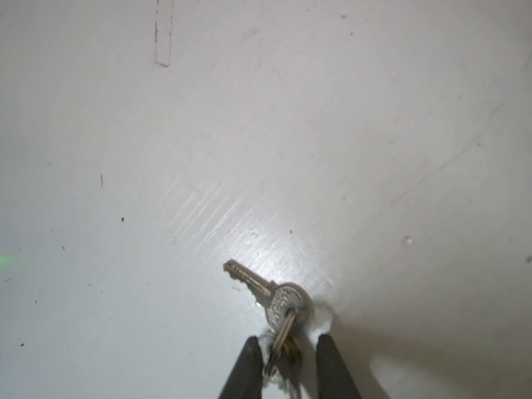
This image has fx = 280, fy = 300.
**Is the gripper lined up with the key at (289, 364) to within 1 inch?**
Yes

